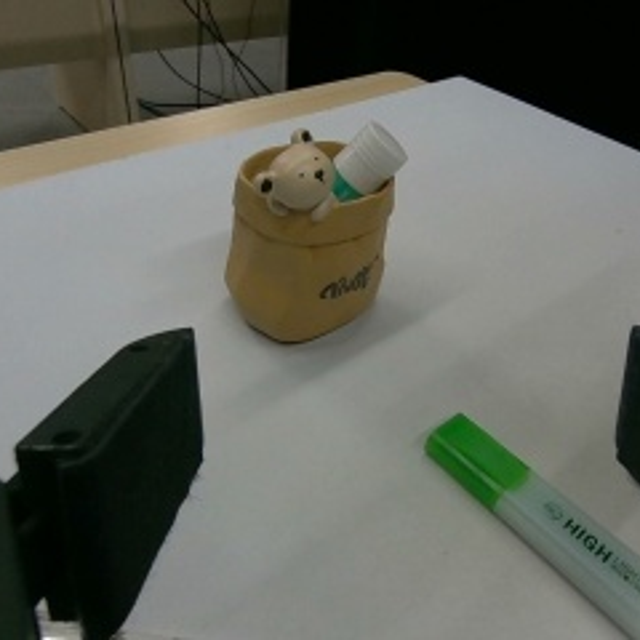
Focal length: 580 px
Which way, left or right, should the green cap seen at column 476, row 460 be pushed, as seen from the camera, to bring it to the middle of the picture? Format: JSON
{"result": "left"}
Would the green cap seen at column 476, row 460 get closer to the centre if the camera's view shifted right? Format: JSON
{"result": "yes"}
